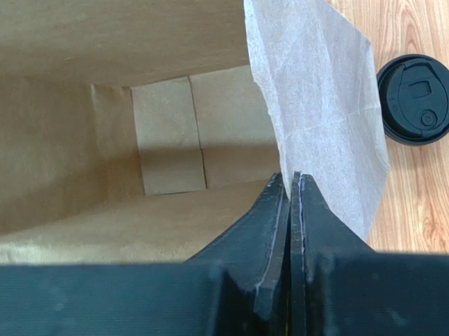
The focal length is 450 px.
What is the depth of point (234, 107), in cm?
48.3
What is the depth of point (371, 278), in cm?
3.3
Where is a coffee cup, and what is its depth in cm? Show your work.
Position in the image: (416, 99)
Endpoints: (414, 54), (425, 144)
Span in the image = √((425 − 414)² + (144 − 54)²) = 91 px
Real span ≈ 8.6 cm
Distance from the camera = focal length × real span ÷ span in the image = 450 × 8.6 ÷ 91 = 42.5 cm
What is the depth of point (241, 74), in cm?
48.4
